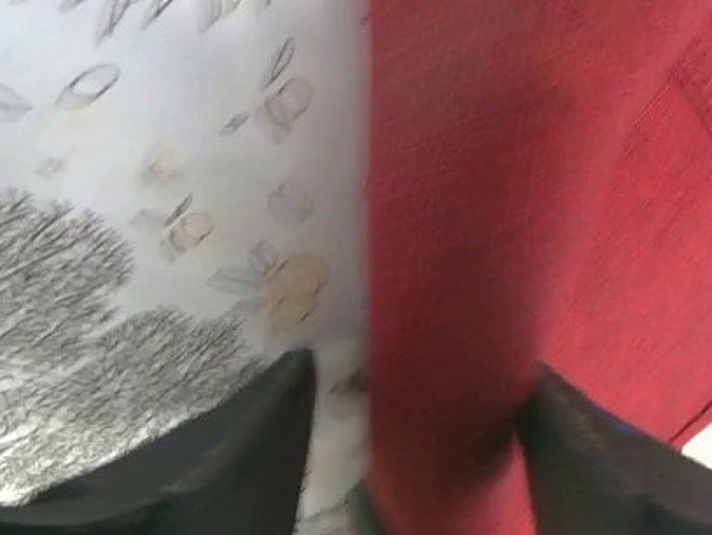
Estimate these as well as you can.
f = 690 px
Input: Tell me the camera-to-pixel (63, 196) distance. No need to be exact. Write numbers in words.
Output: one hundred twelve millimetres
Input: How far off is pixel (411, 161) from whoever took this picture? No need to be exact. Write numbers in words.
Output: one hundred twenty millimetres
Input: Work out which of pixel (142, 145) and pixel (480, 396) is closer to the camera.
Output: pixel (142, 145)
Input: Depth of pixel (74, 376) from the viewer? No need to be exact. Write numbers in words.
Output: one hundred thirty-three millimetres
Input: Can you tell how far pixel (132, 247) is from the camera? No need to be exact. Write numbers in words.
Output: one hundred twenty-one millimetres
